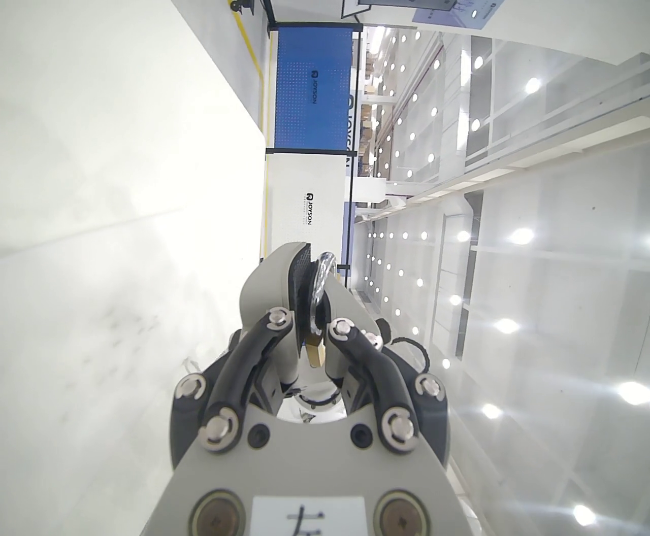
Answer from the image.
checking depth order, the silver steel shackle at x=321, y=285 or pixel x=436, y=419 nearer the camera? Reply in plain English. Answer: In the depth comparison of the silver steel shackle at x=321, y=285 and pixel x=436, y=419, the closer one is pixel x=436, y=419.
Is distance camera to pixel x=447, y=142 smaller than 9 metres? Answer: Yes
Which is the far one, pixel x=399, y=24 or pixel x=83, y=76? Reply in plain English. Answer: Of the pair pixel x=399, y=24 and pixel x=83, y=76, the one farther out is pixel x=399, y=24.
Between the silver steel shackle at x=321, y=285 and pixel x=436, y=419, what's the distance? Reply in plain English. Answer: Measured in 3D, the distance from the silver steel shackle at x=321, y=285 to pixel x=436, y=419 is 0.07 metres.
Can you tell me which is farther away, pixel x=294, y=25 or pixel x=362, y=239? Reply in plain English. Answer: Seen from the camera, of pixel x=294, y=25 and pixel x=362, y=239 the further one is pixel x=362, y=239.
